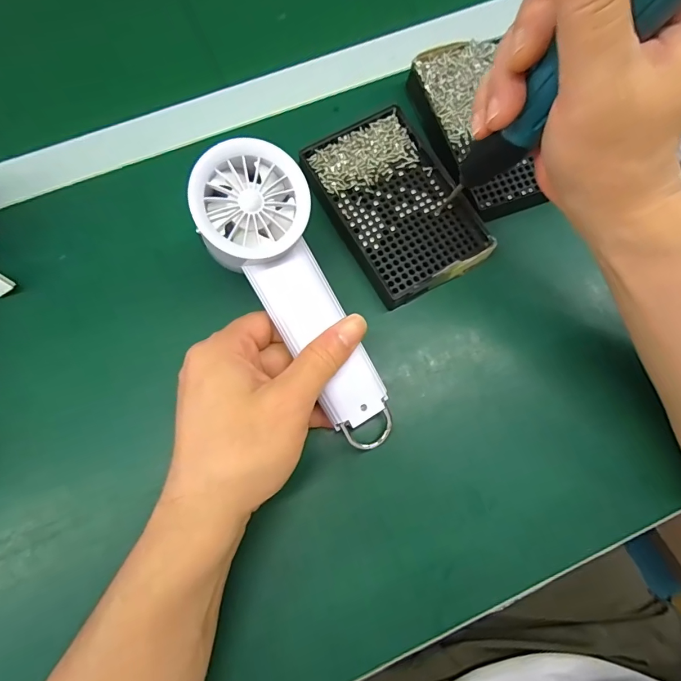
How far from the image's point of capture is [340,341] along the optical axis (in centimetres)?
23.2

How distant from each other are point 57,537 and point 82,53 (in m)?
1.14

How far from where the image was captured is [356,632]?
25.6cm

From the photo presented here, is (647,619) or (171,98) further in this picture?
(171,98)

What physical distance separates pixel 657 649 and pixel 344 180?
46.9cm

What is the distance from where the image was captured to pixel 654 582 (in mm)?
974

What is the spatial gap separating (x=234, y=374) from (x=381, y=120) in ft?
0.77

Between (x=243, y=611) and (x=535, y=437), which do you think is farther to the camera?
(x=535, y=437)

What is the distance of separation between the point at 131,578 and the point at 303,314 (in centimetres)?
15.4

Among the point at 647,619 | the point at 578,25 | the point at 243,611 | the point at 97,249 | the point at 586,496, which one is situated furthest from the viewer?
the point at 647,619

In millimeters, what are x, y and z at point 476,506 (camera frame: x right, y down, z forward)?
(91, 110, 275)

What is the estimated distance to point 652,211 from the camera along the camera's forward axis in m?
0.20

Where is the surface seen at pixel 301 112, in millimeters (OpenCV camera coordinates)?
(-32, -189, 342)

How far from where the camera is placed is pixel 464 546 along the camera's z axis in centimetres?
26.8

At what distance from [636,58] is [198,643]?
0.32 meters

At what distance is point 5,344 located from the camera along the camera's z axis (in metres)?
0.28

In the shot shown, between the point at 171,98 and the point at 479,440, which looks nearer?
the point at 479,440

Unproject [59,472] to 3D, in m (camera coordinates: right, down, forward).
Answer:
(-0.188, 0.088, 0.276)

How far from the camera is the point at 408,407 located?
0.29m

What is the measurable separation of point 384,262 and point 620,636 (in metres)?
0.38

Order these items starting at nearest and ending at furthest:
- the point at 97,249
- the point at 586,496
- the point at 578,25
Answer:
the point at 578,25
the point at 586,496
the point at 97,249

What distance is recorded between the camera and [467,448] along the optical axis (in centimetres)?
28.4

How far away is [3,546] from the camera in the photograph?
263mm
